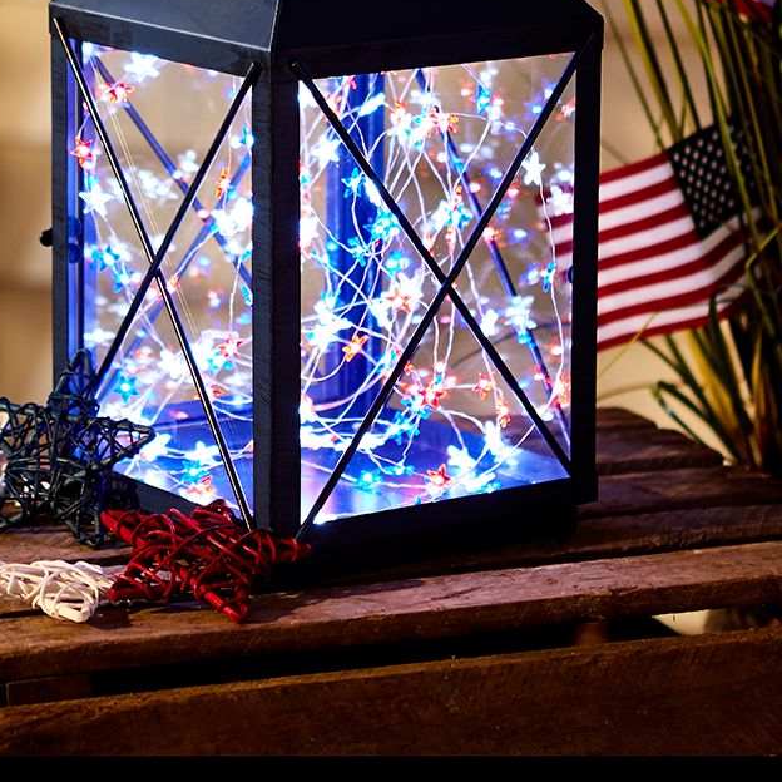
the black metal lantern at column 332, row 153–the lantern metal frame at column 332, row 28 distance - 0.06 m
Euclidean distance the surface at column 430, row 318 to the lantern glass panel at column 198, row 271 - 0.10 m
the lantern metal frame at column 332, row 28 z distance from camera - 1.14 m
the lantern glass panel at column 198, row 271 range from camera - 1.21 m
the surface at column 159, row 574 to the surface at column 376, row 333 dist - 0.13 m
